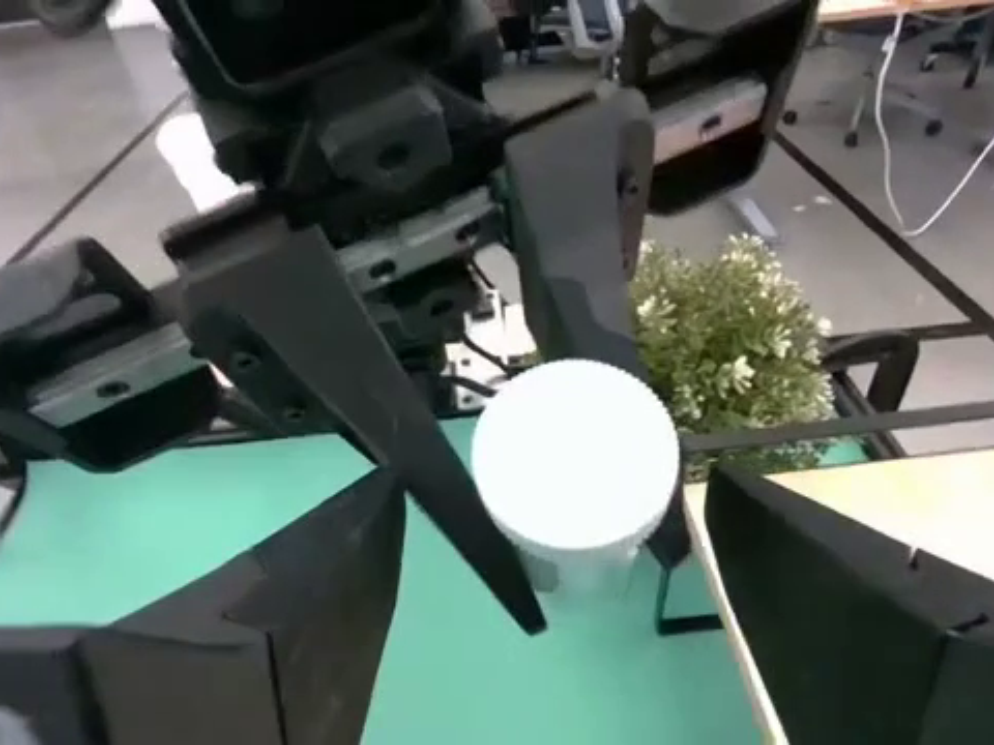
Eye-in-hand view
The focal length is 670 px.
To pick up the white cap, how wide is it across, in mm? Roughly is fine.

28

